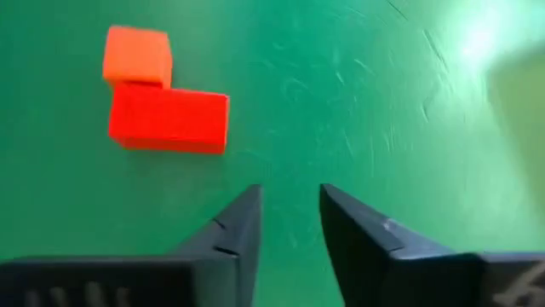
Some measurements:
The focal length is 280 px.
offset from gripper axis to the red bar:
2.4 in left, then 0.9 in up
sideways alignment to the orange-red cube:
3.1 in left
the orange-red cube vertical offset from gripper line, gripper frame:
2.1 in up
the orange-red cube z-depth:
5.5 in
